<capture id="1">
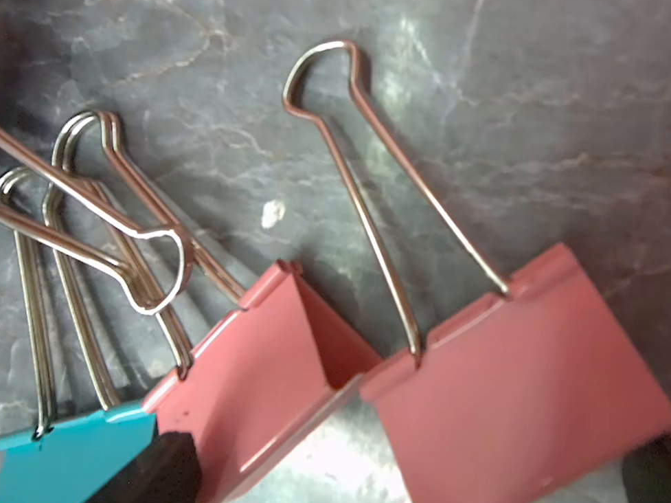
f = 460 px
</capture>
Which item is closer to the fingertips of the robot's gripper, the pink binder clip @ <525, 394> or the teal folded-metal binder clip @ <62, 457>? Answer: the pink binder clip
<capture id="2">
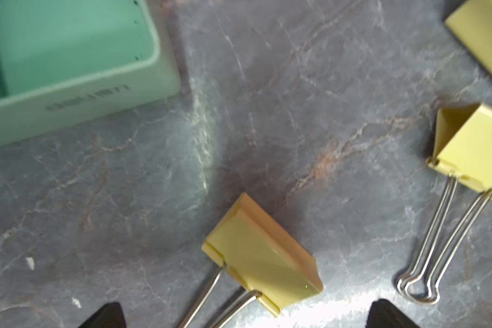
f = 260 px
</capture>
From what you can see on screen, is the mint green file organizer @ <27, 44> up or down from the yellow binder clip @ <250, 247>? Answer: up
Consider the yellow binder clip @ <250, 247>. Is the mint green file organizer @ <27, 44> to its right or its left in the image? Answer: left
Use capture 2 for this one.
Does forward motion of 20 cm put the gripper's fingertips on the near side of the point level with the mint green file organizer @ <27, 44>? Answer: no
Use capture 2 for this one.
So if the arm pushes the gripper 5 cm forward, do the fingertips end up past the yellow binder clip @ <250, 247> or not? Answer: yes
